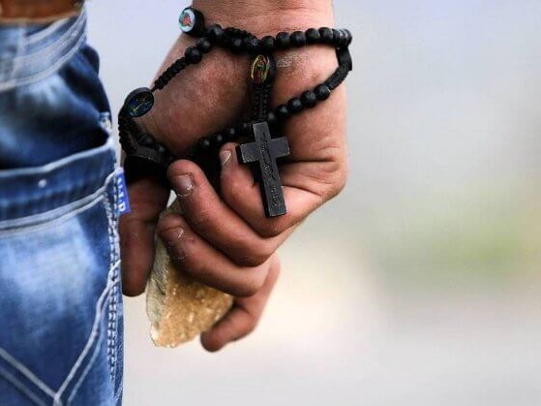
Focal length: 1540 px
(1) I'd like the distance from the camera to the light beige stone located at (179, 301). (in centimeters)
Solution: 73.9
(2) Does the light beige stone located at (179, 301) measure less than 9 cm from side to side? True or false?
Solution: true
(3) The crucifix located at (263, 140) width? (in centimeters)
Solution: 2.1
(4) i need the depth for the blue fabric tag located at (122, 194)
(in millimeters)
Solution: 613
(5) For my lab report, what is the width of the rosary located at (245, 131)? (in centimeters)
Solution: 11.2
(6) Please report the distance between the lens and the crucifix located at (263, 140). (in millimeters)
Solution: 671
